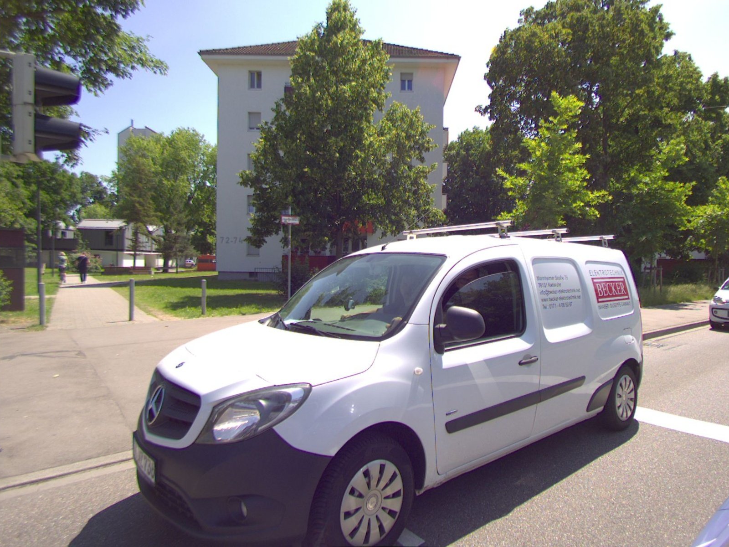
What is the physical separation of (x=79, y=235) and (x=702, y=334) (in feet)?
235

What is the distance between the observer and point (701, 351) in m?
8.12

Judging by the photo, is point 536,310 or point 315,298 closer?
point 536,310

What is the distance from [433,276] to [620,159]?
999 inches

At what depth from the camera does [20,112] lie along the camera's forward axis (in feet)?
11.9

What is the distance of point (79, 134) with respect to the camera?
12.9ft

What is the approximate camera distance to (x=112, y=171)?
5774 cm

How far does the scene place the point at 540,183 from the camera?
12894 mm

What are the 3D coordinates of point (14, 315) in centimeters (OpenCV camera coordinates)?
(-843, 97, 1134)

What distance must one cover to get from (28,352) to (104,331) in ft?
6.58

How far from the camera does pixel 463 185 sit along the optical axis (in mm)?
70873

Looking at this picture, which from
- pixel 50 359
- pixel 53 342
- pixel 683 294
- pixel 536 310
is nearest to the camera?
pixel 536 310

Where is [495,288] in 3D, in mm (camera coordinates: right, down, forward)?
(1085, 117, 3704)

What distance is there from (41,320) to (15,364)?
5257mm

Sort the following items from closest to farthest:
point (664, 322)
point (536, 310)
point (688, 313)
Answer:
1. point (536, 310)
2. point (664, 322)
3. point (688, 313)

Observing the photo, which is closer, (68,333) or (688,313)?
(68,333)

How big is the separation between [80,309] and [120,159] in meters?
51.7

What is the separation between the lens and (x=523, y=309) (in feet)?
11.0

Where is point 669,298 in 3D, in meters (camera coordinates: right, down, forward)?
(11.84, 0.95, 16.99)

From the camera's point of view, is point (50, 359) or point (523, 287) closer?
point (523, 287)

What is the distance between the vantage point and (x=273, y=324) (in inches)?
149

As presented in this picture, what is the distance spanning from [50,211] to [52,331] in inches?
2674

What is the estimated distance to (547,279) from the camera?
3.53 metres
